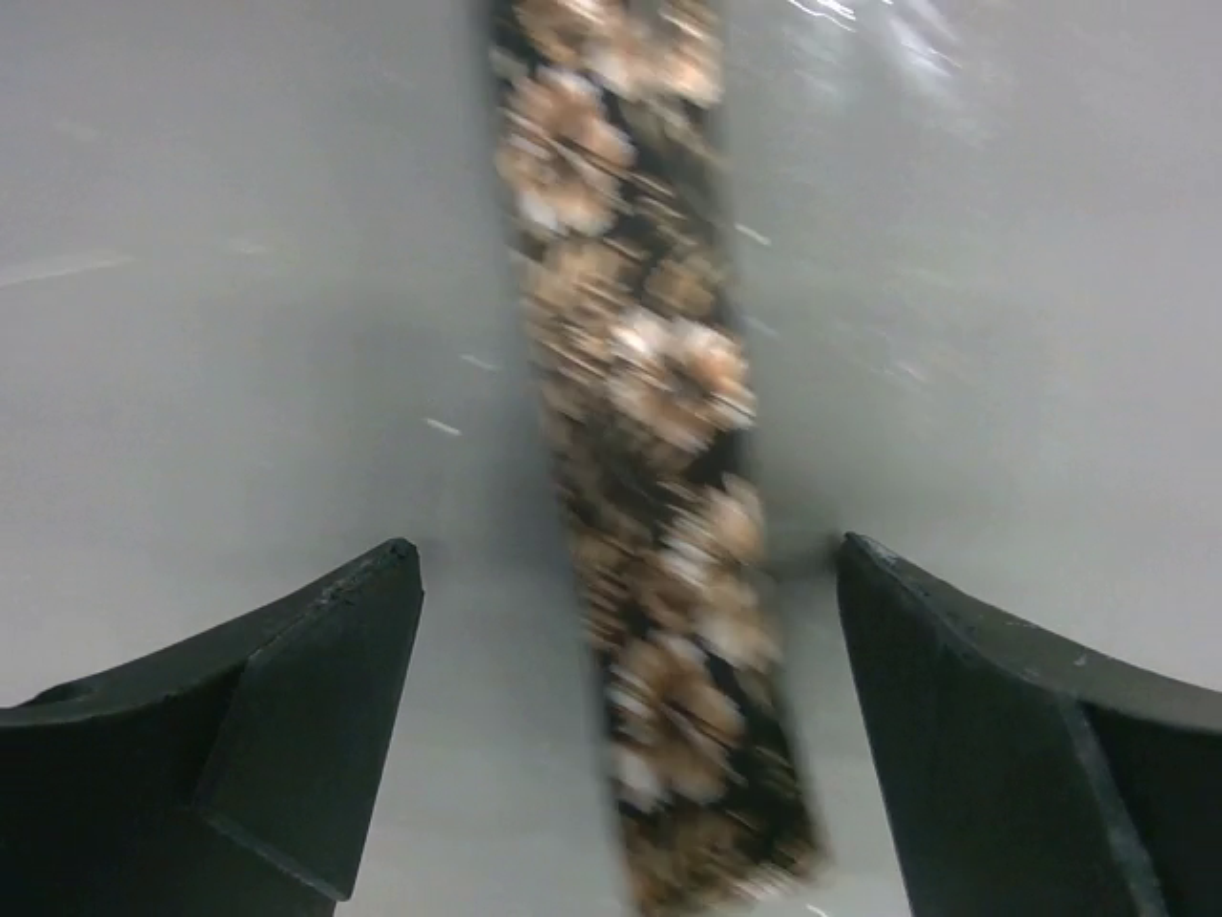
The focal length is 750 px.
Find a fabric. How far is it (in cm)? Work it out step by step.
Position in the image: (608, 85)
Endpoints: (554, 461), (742, 438)
Apparent span = sqrt((742 - 554)**2 + (461 - 438)**2) = 189 px
Actual span ~ 3.3 cm
Distance from the camera = focal length * actual span / apparent span = 750 * 3.3 / 189 = 13.1 cm
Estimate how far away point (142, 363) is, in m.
0.162
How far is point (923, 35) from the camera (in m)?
0.126
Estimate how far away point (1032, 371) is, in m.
0.136
